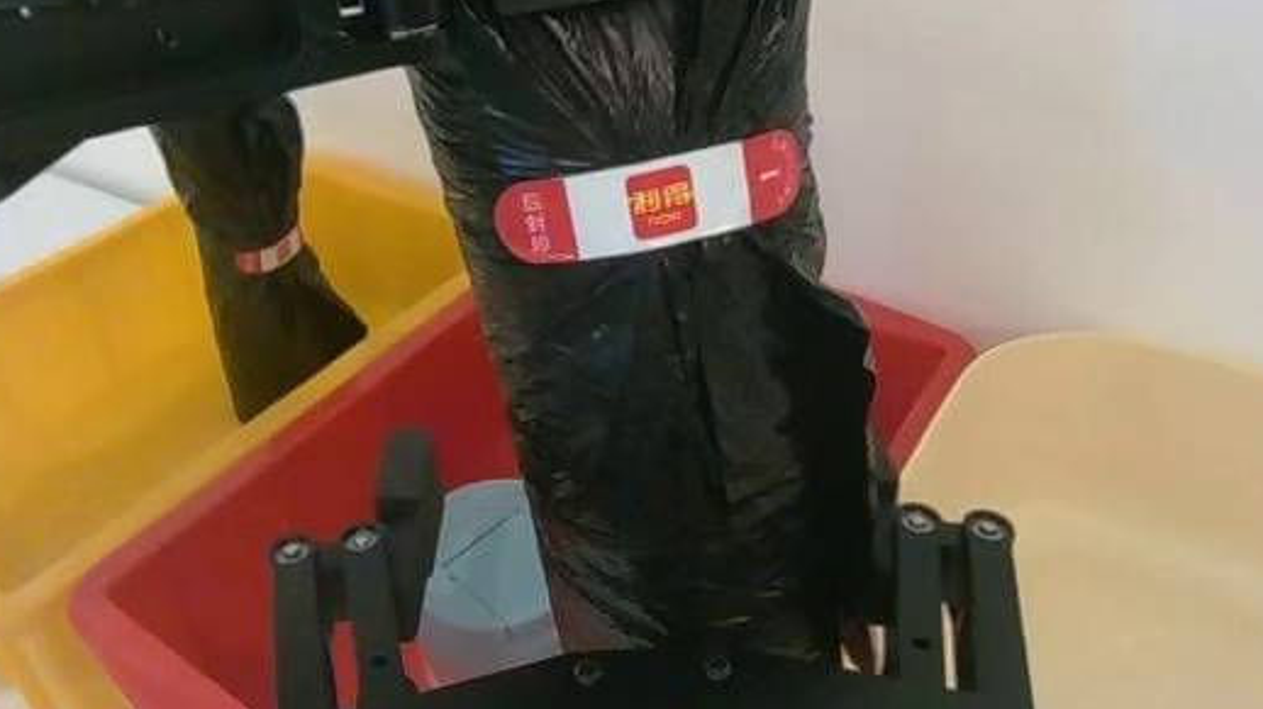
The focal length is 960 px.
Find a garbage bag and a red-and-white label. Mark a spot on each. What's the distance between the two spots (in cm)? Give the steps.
Garbage bag: at (691, 381), depth ≈ 13.1 cm
Red-and-white label: at (718, 191), depth ≈ 12.2 cm
Gap across the image ≈ 2.6 cm
Depth gap = 13.1 − 12.2 = 0.9 cm
Total distance = √(gap across the image² + depth gap²) = √(2.6² + 0.9²) = 2.8 cm
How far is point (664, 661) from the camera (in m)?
0.112
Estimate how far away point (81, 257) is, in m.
0.409
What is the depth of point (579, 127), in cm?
11.9
